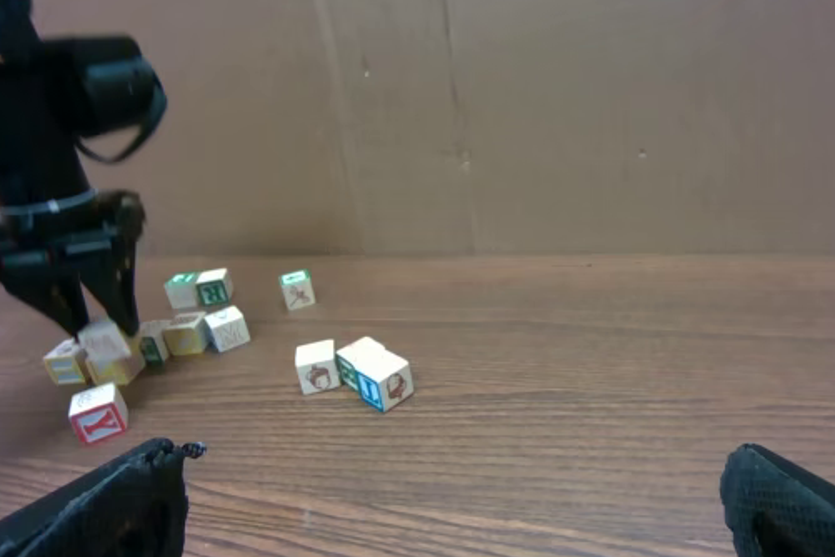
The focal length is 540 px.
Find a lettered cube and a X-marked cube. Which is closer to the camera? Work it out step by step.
Lettered cube: pixel (65, 359), depth ≈ 47.8 cm
X-marked cube: pixel (314, 356), depth ≈ 43.3 cm
Depths: 43.3 < 47.8
Closer: X-marked cube
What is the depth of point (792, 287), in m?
0.504
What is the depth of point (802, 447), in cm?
32.9
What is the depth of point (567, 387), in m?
0.408
